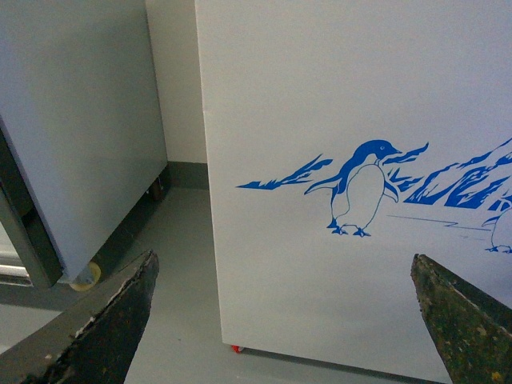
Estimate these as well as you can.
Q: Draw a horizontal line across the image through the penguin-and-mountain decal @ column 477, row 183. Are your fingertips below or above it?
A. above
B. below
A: B
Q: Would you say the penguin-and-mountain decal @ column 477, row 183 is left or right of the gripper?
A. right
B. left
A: A
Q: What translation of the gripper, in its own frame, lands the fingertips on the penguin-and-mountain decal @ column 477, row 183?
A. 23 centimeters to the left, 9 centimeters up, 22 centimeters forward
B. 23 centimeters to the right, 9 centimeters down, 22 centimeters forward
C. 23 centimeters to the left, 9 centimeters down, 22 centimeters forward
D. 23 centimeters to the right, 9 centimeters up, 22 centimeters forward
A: B
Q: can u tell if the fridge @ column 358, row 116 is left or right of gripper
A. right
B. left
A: A
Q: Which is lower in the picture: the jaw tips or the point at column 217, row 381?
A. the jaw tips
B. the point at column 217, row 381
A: B
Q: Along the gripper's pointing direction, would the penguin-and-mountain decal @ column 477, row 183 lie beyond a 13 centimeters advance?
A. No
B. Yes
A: B
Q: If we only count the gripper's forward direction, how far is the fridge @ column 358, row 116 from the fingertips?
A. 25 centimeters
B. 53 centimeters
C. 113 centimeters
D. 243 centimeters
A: A
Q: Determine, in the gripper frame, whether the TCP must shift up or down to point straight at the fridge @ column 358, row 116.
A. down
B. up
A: A
